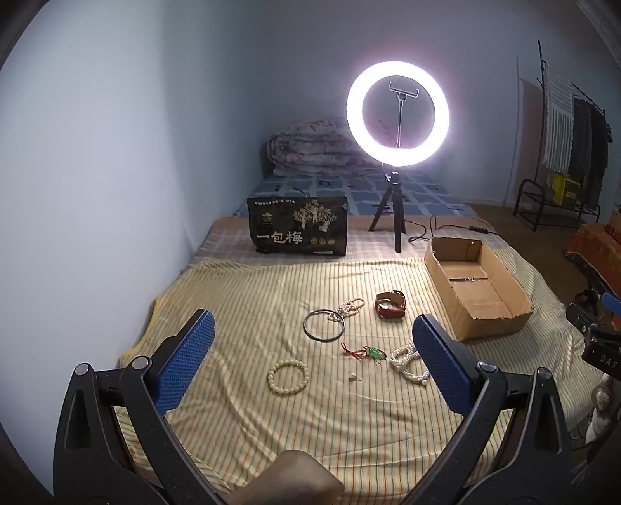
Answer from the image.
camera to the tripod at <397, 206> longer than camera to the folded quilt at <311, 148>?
no
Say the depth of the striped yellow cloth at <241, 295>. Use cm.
Close to 45.8 centimetres.
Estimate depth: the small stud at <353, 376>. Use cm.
The small stud at <353, 376> sits about 30.6 centimetres away.
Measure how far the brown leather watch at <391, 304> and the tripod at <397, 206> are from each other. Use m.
About 0.272 metres apart.
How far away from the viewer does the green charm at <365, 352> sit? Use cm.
Maybe 34.4 centimetres.
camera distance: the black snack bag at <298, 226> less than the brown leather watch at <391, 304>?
no
